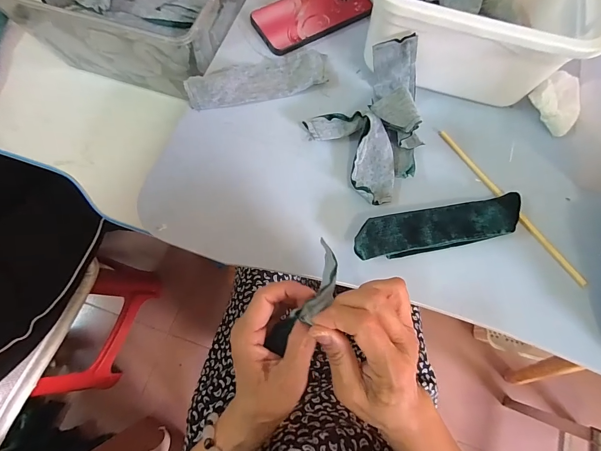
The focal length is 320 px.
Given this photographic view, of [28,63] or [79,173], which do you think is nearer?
[79,173]

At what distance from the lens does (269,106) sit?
397 mm

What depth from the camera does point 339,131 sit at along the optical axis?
1.256 ft

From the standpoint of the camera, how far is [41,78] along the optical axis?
484 mm

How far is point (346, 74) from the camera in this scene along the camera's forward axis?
42.5 cm

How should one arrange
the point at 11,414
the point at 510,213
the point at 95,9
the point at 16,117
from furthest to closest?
the point at 11,414, the point at 16,117, the point at 95,9, the point at 510,213

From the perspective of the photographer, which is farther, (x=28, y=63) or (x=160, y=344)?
(x=160, y=344)

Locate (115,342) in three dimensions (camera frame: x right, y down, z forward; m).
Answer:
(-0.484, 0.304, 0.856)

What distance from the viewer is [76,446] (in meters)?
0.850

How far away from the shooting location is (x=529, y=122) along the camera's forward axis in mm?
408

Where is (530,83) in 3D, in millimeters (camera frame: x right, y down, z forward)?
(275, -171, 377)

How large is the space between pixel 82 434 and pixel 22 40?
954 mm

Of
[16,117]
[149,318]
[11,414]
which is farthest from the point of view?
[149,318]

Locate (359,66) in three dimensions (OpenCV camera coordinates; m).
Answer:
(0.080, -0.215, 0.426)

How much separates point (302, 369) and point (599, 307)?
1.091 ft

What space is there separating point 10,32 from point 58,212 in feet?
0.980

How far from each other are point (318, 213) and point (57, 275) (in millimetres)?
536

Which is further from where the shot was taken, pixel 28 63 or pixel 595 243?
pixel 28 63

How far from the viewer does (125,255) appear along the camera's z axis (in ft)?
3.318

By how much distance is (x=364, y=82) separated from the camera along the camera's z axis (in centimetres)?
42.0

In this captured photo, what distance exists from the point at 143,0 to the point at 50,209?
41.6 cm

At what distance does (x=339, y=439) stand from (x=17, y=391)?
59.4cm

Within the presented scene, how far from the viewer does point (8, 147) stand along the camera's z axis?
1.484 ft
